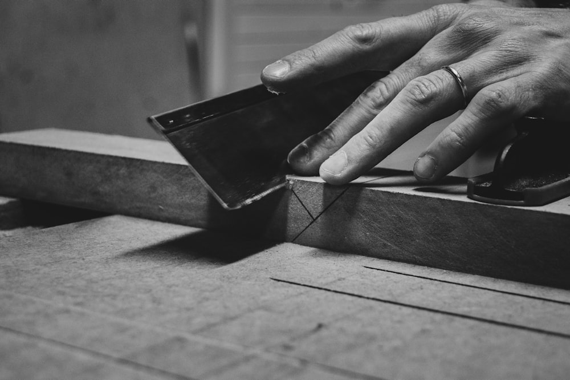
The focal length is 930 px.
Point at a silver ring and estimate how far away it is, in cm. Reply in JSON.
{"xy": [459, 83], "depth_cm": 44.9}
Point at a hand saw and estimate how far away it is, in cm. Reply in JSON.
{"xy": [254, 134], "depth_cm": 45.8}
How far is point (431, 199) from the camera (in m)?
0.422
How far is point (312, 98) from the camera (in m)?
0.486
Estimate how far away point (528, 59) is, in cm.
45.7
